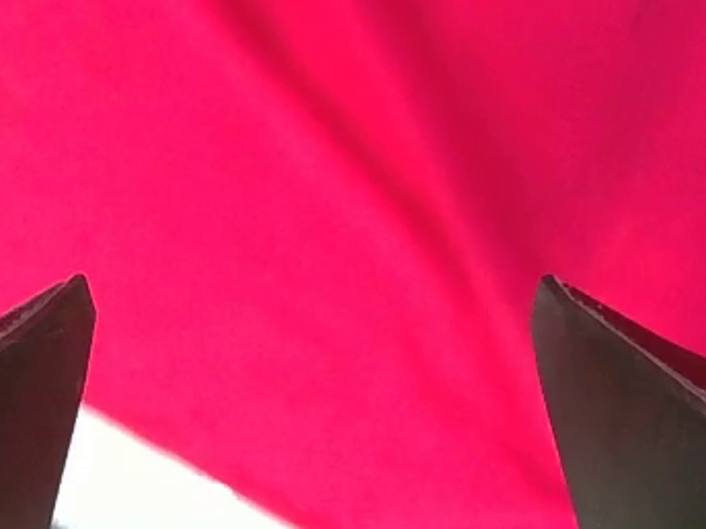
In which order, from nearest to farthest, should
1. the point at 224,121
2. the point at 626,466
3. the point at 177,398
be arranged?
the point at 626,466 < the point at 224,121 < the point at 177,398

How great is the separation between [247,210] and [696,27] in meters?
0.15

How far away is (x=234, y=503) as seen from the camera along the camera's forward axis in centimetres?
30.7

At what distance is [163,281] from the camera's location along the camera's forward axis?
0.928ft

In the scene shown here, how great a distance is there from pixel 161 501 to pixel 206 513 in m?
0.02

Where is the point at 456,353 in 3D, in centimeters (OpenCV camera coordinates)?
(3.3, 2.8, 26.0)

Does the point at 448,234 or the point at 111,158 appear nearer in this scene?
the point at 448,234

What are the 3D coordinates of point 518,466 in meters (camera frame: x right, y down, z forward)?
(0.053, 0.064, 0.267)

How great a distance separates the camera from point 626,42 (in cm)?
22.1

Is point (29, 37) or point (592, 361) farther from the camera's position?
point (29, 37)

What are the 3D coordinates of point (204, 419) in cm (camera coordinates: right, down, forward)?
(-5.4, 5.6, 29.5)

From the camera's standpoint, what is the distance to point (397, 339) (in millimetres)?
265

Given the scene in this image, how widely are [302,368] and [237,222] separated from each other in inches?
2.14

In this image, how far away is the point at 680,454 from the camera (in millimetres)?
92

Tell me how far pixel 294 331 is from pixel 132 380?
2.77 inches

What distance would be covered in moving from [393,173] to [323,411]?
8.7cm

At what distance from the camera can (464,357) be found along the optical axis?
26.0cm

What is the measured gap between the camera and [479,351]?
258 mm

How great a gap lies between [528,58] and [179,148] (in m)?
0.12

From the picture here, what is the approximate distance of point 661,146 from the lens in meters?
0.23

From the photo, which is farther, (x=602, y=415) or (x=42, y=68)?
(x=42, y=68)

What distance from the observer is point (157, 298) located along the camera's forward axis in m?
0.29

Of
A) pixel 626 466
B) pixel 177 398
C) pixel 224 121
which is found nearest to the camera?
pixel 626 466
